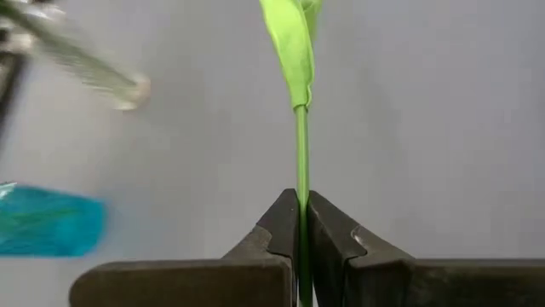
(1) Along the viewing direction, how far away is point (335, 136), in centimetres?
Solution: approximately 23.2 centimetres
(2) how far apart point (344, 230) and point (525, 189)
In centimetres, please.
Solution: approximately 18.0 centimetres
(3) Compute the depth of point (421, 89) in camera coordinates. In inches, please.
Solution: approximately 8.7 inches
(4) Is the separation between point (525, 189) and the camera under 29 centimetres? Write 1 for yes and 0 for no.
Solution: 1
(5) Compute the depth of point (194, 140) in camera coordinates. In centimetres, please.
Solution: approximately 28.2 centimetres
